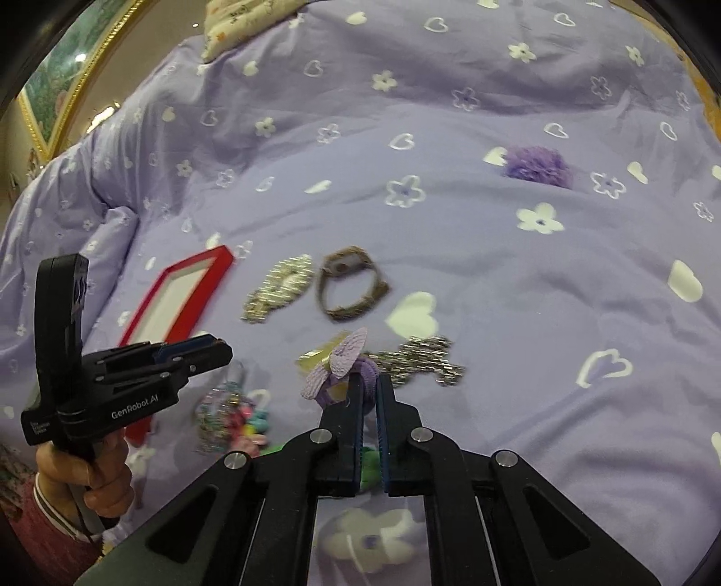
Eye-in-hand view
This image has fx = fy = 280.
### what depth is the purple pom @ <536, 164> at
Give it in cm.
about 21.1 centimetres

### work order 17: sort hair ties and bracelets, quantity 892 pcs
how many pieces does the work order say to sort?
892 pcs

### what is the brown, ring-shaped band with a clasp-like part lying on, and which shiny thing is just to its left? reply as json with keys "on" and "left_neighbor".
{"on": "purple patterned sheet", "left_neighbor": "bunch of pearly beads"}

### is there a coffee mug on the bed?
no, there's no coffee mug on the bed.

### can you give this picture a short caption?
a gripper reaches over accessories scattered on a lavender sheet printed with hearts and flowers.

